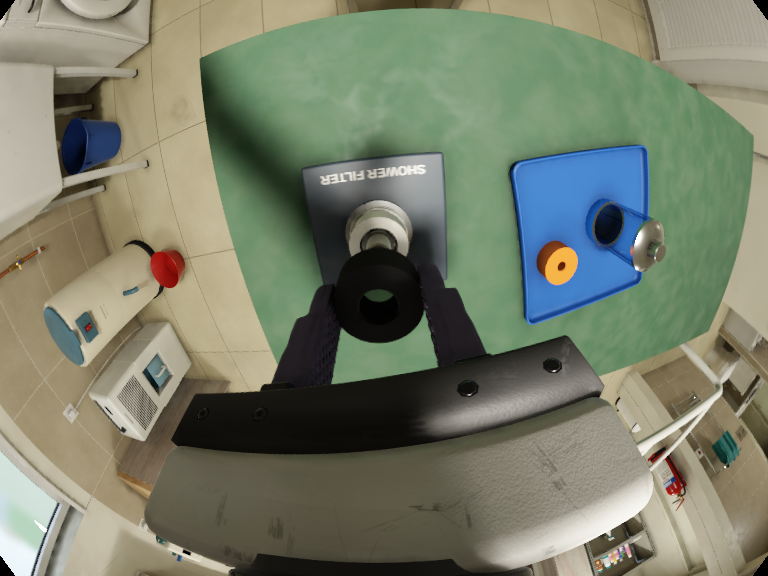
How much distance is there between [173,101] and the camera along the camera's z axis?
802 mm

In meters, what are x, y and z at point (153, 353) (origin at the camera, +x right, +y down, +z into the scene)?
(-1.278, 0.363, 1.168)

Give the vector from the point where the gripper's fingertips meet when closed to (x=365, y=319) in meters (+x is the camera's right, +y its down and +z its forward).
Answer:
(-0.006, 0.015, -0.011)

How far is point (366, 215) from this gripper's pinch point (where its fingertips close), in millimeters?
86

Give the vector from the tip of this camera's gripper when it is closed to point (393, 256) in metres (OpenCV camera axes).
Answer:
(0.008, -0.017, -0.014)

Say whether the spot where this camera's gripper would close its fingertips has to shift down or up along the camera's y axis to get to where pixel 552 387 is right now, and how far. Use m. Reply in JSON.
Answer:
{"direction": "down", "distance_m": 0.020}

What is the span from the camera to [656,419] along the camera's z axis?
125.0 cm

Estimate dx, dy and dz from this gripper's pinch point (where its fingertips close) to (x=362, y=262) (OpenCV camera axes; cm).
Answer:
(-0.7, -1.3, -2.1)

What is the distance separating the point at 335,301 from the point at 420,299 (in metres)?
0.041

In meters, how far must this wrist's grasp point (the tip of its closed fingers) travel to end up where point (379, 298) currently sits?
0.162

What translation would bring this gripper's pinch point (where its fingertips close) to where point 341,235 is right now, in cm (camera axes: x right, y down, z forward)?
(-3.8, -5.1, 11.0)

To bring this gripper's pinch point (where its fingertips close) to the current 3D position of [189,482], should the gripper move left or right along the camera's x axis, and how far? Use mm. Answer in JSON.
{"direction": "left", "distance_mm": 42}

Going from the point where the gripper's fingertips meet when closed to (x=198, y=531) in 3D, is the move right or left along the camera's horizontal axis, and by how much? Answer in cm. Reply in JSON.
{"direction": "left", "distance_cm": 3.4}

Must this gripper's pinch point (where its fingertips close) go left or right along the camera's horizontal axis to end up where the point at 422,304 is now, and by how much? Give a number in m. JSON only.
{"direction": "right", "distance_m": 0.022}

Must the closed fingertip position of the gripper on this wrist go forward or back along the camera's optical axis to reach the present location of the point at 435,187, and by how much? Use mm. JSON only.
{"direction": "forward", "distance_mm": 89}

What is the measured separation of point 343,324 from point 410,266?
45 millimetres

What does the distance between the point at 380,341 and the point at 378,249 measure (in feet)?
0.159

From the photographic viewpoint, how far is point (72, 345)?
0.616m

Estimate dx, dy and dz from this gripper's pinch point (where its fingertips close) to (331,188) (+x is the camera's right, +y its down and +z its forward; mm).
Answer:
(-45, -91, 88)

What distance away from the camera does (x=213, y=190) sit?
102.2 cm
